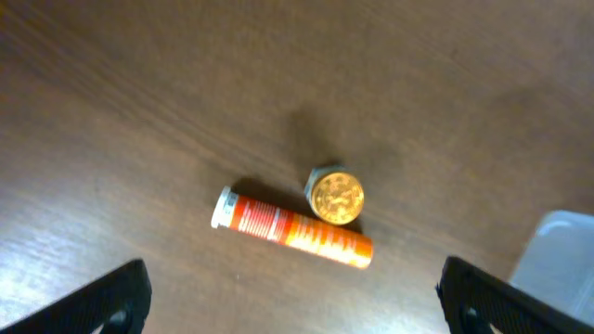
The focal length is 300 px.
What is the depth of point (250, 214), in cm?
24.5
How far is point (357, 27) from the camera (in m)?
0.27
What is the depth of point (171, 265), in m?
0.27
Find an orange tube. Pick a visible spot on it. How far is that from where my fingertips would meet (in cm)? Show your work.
Where the fingertips would meet: at (294, 274), depth ~ 9.5 cm
Orange tube: at (248, 216), depth ~ 24.4 cm
Ahead = object depth - fingertip depth = 24.4 - 9.5 = 14.9 cm
Right of the fingertips ~ -3.9 cm
Down from the fingertips ~ 0.6 cm
Straight-line distance = sqrt(ahead**2 + right**2 + down**2) = sqrt(14.9**2 + (-3.9)**2 + 0.6**2) = 15.4 cm
